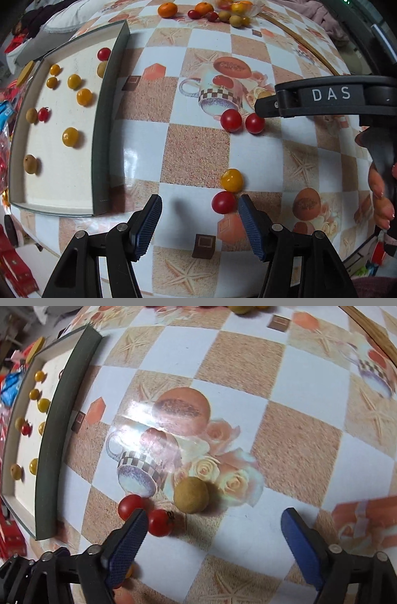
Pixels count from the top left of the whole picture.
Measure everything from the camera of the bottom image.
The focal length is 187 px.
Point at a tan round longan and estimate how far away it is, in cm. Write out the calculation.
Pixel: (191, 495)
Edges: (189, 514), (193, 476)
Size in the image = sqrt((193 - 189)**2 + (514 - 476)**2) = 38 px
Actual size ~ 2.5 cm
Depth = focal length * actual size / size in the image = 187 * 2.5 / 38 = 12.3 cm
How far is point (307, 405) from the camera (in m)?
0.13
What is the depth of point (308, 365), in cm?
13.4
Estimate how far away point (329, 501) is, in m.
0.12
